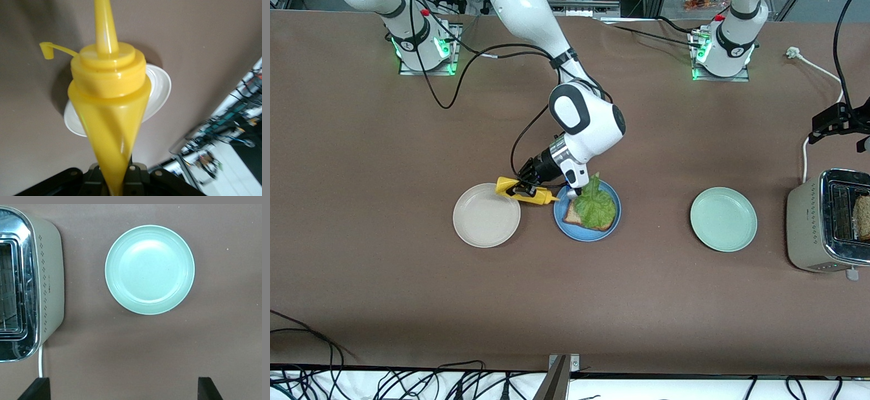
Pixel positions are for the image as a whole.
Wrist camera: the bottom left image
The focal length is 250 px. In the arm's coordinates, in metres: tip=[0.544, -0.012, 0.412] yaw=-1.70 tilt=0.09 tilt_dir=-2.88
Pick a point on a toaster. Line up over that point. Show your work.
Toaster: at (44, 286)
Where the gripper would land: (129, 284)
Error right in the image: about -0.143 m
Error up in the image: about 0.024 m
Image right, in the arm's axes = (cos(yaw), sin(yaw)) = (cos(-1.70), sin(-1.70)) = (-0.129, -0.992)
Image up, in the arm's axes = (-sin(yaw), cos(yaw)) = (0.992, -0.129)
Move = error right * image right + error up * image up = -0.143 * (-0.129, -0.992) + 0.024 * (0.992, -0.129) = (0.042, 0.139) m
New position = tip + move = (0.544, -0.012) + (0.042, 0.139) = (0.586, 0.127) m
Distance to move = sqrt(0.042^2 + 0.139^2) = 0.145 m
Lined up before the move (within 0.02 m)? 0.145 >= 0.02, so no
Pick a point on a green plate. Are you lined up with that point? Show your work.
Green plate: at (150, 270)
Where the gripper would land: (129, 284)
Error right in the image: about 0.047 m
Error up in the image: about 0.031 m
Image right, in the arm's axes = (cos(yaw), sin(yaw)) = (cos(-1.70), sin(-1.70)) = (-0.129, -0.992)
Image up, in the arm's axes = (-sin(yaw), cos(yaw)) = (0.992, -0.129)
Move = error right * image right + error up * image up = 0.047 * (-0.129, -0.992) + 0.031 * (0.992, -0.129) = (0.025, -0.051) m
New position = tip + move = (0.544, -0.012) + (0.025, -0.051) = (0.569, -0.063) m
Distance to move = sqrt(0.025^2 + (-0.051)^2) = 0.057 m
Lined up (within 0.02 m)? 0.057 >= 0.02, so no
